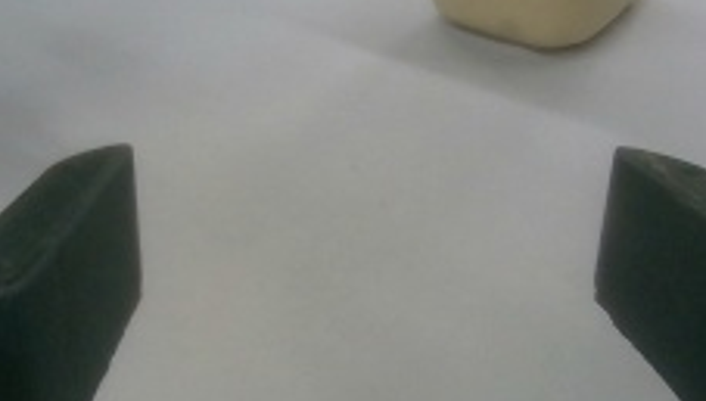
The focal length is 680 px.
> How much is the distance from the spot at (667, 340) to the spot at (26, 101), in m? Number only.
0.326
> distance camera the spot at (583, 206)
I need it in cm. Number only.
23.4
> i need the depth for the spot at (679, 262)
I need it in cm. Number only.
8.5
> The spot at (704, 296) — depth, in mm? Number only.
81
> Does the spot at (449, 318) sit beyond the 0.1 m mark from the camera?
Yes
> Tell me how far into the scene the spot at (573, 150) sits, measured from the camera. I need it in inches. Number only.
10.1
